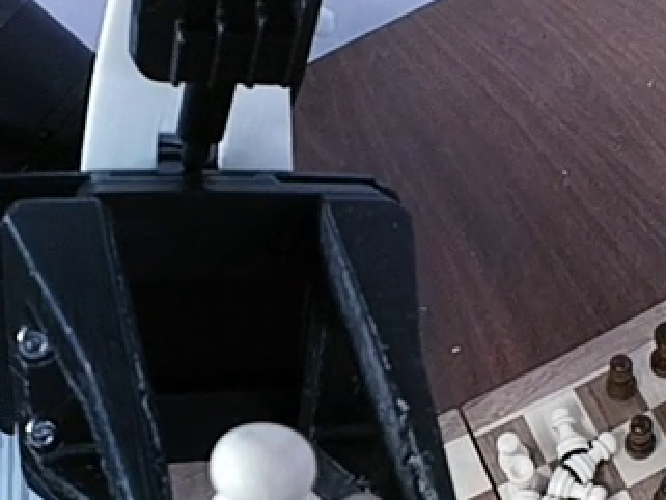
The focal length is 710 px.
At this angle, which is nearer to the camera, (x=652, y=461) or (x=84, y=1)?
(x=652, y=461)

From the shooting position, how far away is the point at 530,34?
578 mm

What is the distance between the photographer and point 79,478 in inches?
5.18

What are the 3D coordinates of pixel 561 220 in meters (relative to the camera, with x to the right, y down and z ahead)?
(0.150, -0.021, 0.448)

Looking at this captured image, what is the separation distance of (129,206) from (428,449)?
0.079m

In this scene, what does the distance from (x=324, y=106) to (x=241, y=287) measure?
48.3cm

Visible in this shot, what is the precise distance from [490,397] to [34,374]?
27.3cm

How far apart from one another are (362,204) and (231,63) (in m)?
0.041

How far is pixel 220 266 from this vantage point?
0.511 ft

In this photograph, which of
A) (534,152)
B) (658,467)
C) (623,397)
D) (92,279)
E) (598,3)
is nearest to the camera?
(92,279)

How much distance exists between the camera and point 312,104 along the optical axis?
629 mm

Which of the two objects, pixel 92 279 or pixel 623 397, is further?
pixel 623 397

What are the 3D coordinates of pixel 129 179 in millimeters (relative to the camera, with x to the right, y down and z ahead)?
(-47, -17, 161)

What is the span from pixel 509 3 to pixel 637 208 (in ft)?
0.904

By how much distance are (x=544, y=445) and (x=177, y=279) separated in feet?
0.811

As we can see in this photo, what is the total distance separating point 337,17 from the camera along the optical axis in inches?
27.02

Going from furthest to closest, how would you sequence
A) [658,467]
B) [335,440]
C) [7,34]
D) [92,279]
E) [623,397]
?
[623,397], [658,467], [7,34], [335,440], [92,279]

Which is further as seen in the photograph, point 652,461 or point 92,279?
point 652,461

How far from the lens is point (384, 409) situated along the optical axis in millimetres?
112

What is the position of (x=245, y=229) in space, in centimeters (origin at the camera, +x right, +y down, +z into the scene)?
(-1.9, -0.5, 15.4)

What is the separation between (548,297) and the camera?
41.8 centimetres

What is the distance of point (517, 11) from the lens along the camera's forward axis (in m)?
0.604

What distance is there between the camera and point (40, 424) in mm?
138
